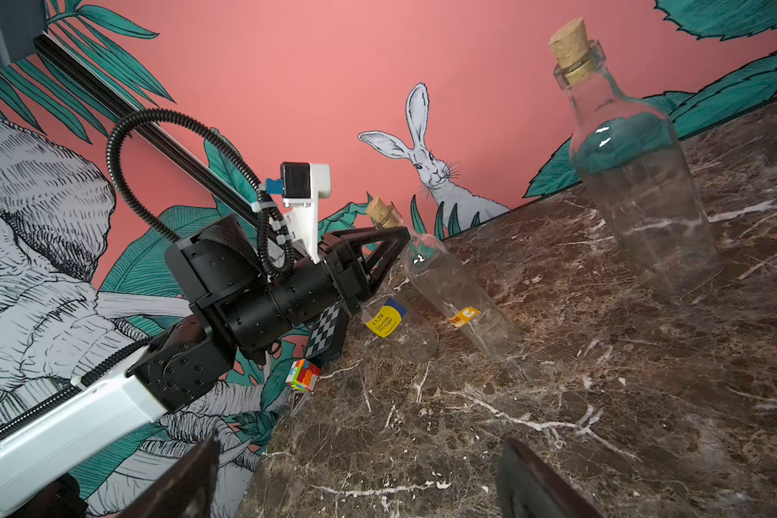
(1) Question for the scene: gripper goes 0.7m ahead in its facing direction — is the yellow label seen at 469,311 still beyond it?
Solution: Nope
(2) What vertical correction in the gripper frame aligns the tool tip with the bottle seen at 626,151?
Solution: 0.065m up
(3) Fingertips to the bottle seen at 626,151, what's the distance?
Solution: 0.295m
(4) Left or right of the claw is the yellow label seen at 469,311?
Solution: Right
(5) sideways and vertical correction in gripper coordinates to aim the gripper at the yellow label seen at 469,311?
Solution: 0.145m to the right, 0.123m down
